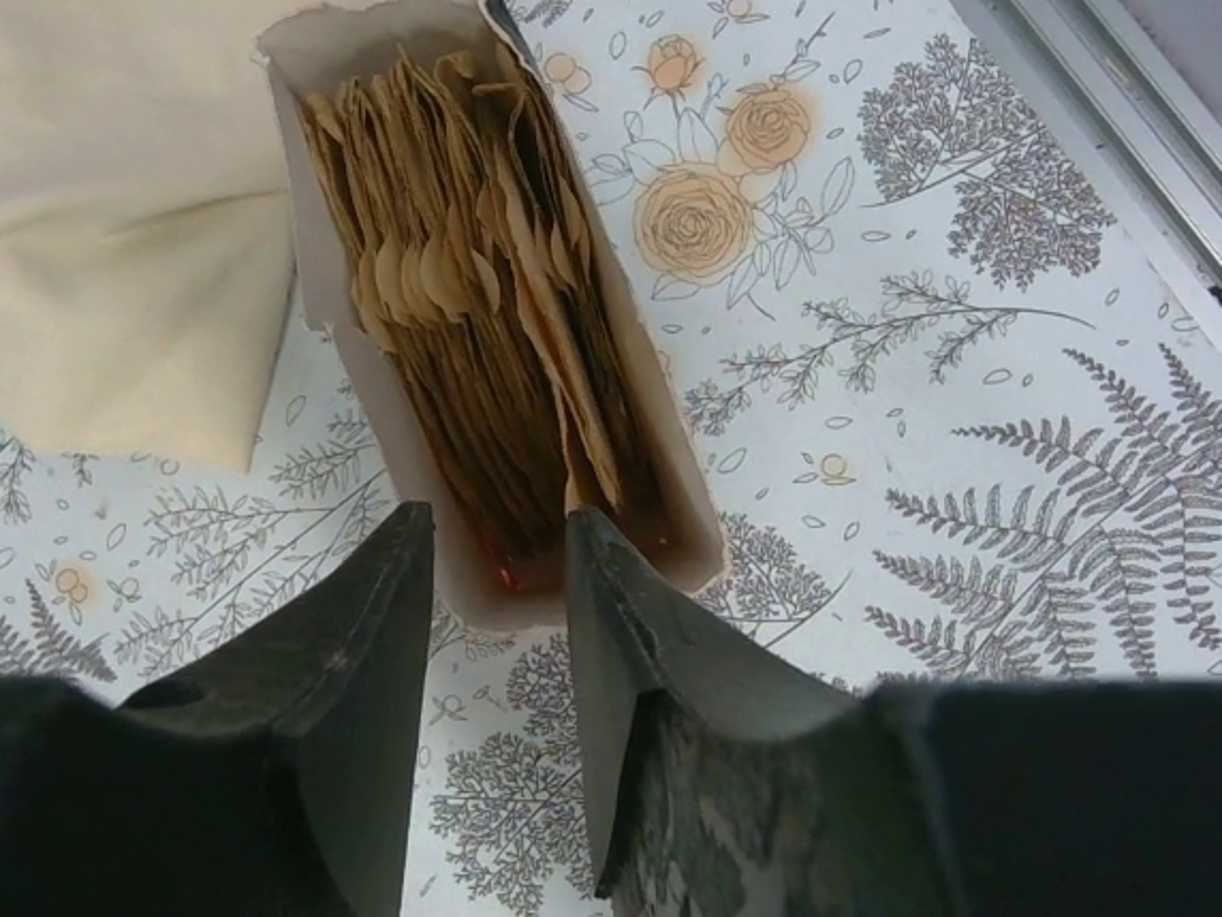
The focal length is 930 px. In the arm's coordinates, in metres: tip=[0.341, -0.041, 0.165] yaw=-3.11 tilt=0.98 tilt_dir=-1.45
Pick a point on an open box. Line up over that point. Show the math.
Open box: at (325, 298)
Going straight down, the gripper lands at: (532, 523)
Error right in the picture ≈ -0.041 m
Error up in the picture ≈ 0.046 m
Picture right, in the arm's axes = (cos(yaw), sin(yaw)) = (cos(-3.11), sin(-3.11)) = (-1.000, -0.032)
Picture up, in the arm's axes = (-sin(yaw), cos(yaw)) = (0.032, -1.000)
Move = error right × picture right + error up × picture up = -0.041 × (-1.000, -0.032) + 0.046 × (0.032, -1.000) = (0.042, -0.045) m
Target = tip + move = (0.341, -0.041) + (0.042, -0.045) = (0.383, -0.086) m
Distance to move = √(0.042² + (-0.045)²) = 0.062 m
Lined up before the move (within 0.02 m)? 0.062 ≥ 0.02, so no
